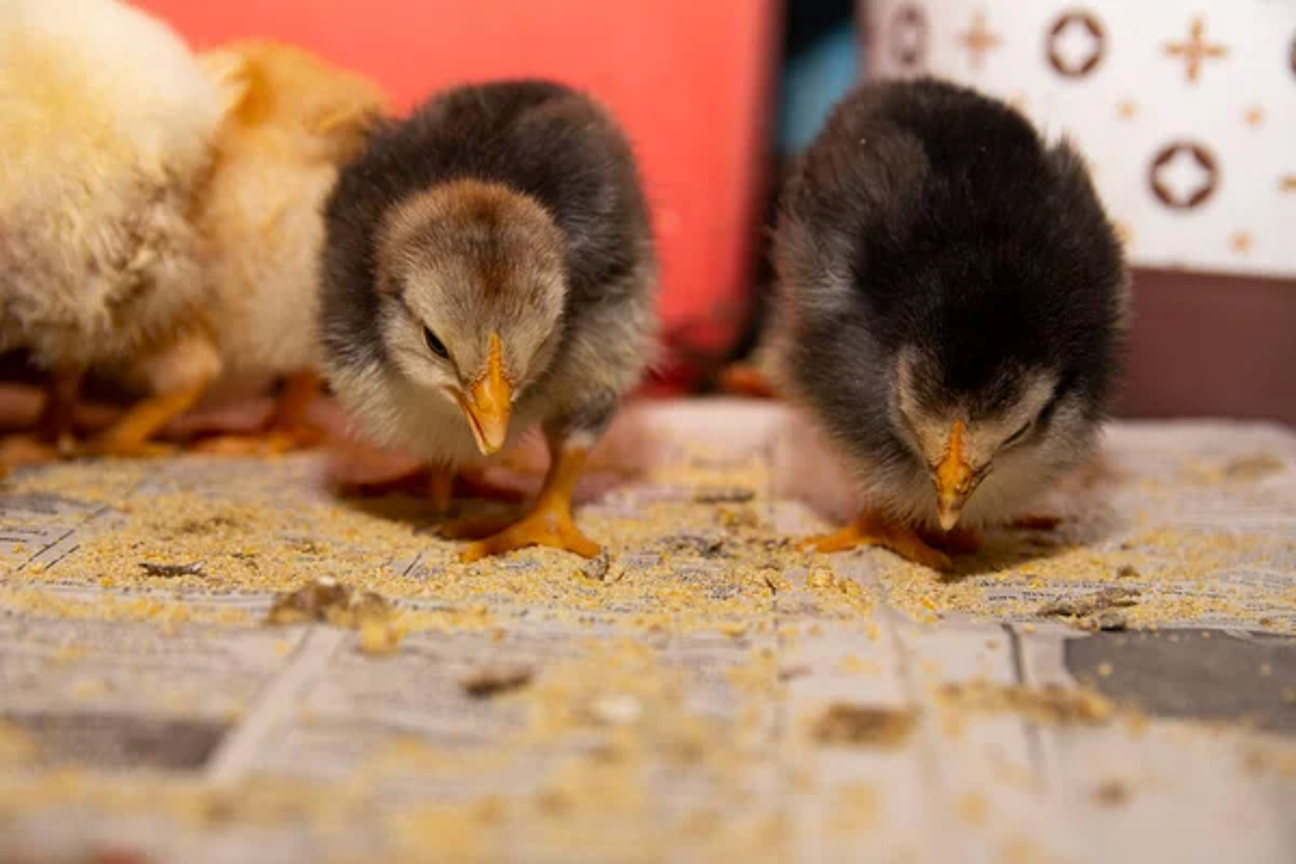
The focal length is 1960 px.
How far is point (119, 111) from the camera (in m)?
0.33
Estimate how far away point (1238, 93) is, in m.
0.38
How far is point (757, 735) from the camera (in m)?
0.24
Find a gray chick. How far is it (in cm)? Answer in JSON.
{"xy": [945, 309], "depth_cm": 28.8}
